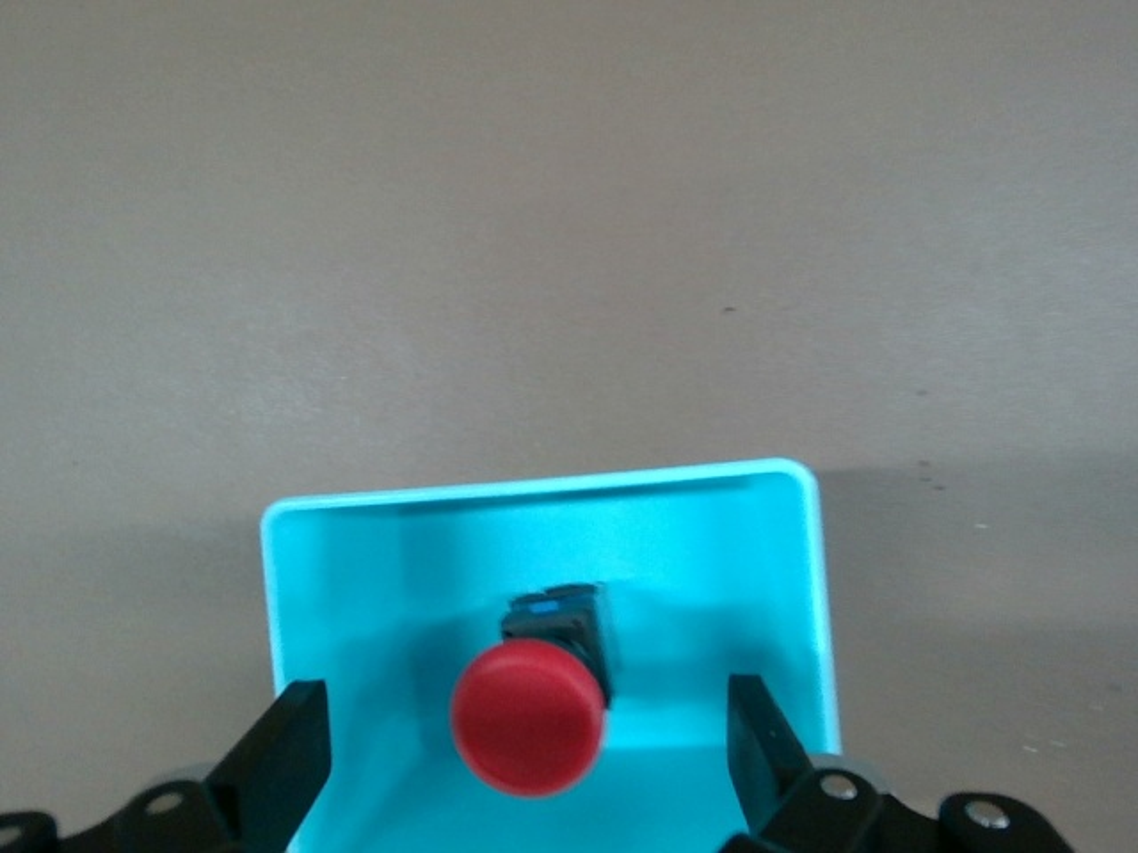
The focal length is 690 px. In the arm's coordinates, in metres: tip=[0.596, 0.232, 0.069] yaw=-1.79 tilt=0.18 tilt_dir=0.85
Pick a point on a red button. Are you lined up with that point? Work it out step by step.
Red button: pixel (527, 706)
Going straight down, the gripper lands at: (531, 694)
Gap right in the image ~ -0.001 m
Gap up in the image ~ -0.002 m
Image right, in the arm's axes = (cos(yaw), sin(yaw)) = (cos(-1.79), sin(-1.79)) = (-0.217, -0.976)
Image up, in the arm's axes = (-sin(yaw), cos(yaw)) = (0.976, -0.217)
Move = gap right * image right + gap up * image up = -0.001 * (-0.217, -0.976) + (-0.002) * (0.976, -0.217) = (-0.002, 0.001) m
Goal = tip + move = (0.596, 0.232) + (-0.002, 0.001) = (0.594, 0.233) m
Length of the move = sqrt((-0.002)**2 + 0.001**2) = 0.002 m
Lined up (within 0.02 m)? 0.002 < 0.02, so yes
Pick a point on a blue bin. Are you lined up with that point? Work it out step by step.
Blue bin: pixel (388, 585)
Going straight down, the gripper lands at: (531, 694)
Gap right in the image ~ -0.060 m
Gap up in the image ~ 0.013 m
Image right, in the arm's axes = (cos(yaw), sin(yaw)) = (cos(-1.79), sin(-1.79)) = (-0.217, -0.976)
Image up, in the arm's axes = (-sin(yaw), cos(yaw)) = (0.976, -0.217)
Move = gap right * image right + gap up * image up = -0.060 * (-0.217, -0.976) + 0.013 * (0.976, -0.217) = (0.026, 0.056) m
Goal = tip + move = (0.596, 0.232) + (0.026, 0.056) = (0.622, 0.288) m
Length of the move = sqrt(0.026**2 + 0.056**2) = 0.062 m
Lined up (within 0.02 m)? 0.062 >= 0.02, so no
